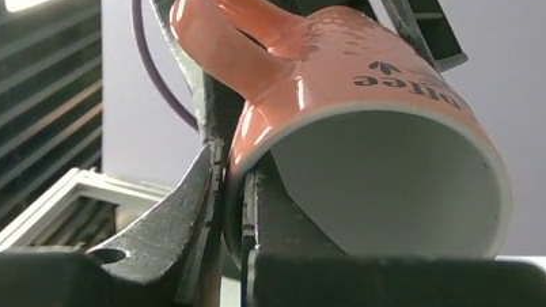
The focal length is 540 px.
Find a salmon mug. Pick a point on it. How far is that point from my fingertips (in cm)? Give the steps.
Where the fingertips would meet: pixel (239, 156), depth ≈ 14.9 cm
Salmon mug: pixel (385, 156), depth ≈ 15.9 cm
Forward = object depth − fingertip depth = 15.9 − 14.9 = 1.0 cm
Right of the fingertips ≈ 4.3 cm
Down from the fingertips ≈ 0.1 cm
Total distance = √(forward² + right² + down²) = √(1.0² + 4.3² + 0.1²) = 4.4 cm
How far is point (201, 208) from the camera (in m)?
0.096
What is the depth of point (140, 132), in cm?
89.8
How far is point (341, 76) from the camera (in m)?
0.121
